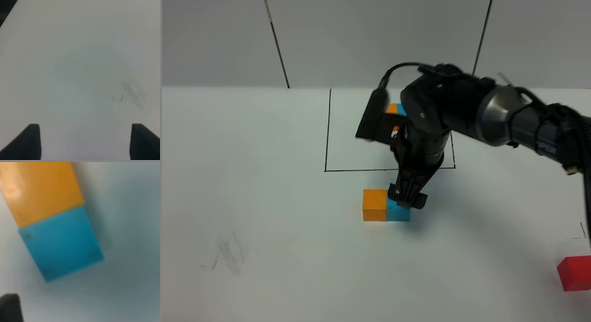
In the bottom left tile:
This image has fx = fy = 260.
**Question:** In the wrist-mounted camera's frame, is an up or a down shift needed to point at the orange block at pixel (38, 181)?
**Answer:** Up.

**Question:** How far must the jaws travel forward to reach the level of the orange block at pixel (38, 181)?
**Answer:** 5.0 cm.

**Question:** In this wrist-cam shot, is the orange block at pixel (38, 181) right of the fingers?
**Answer:** No.

